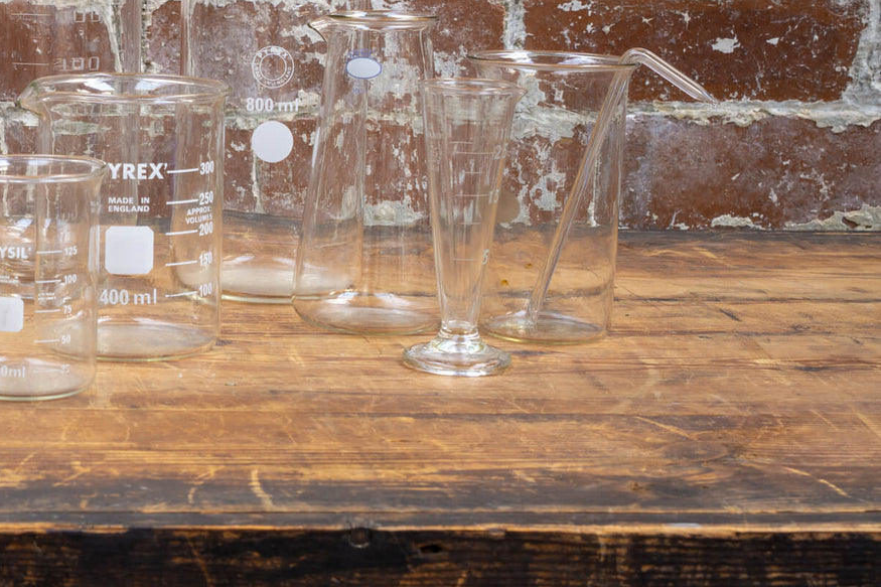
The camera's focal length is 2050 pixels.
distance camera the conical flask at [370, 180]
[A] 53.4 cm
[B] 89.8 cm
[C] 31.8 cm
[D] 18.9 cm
B
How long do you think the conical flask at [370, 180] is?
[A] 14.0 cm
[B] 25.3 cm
A
